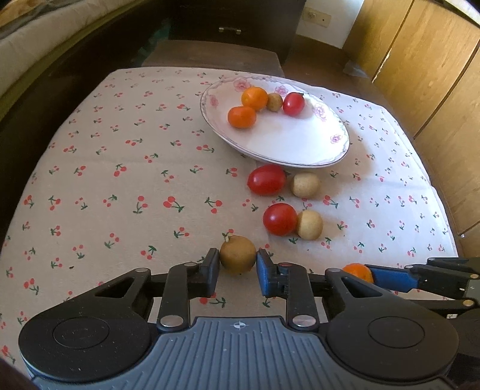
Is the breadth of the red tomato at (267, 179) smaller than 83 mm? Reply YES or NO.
YES
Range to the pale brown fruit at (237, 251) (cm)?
15 cm
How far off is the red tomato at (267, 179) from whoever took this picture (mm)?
205 mm
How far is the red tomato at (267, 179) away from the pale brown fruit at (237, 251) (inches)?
3 in
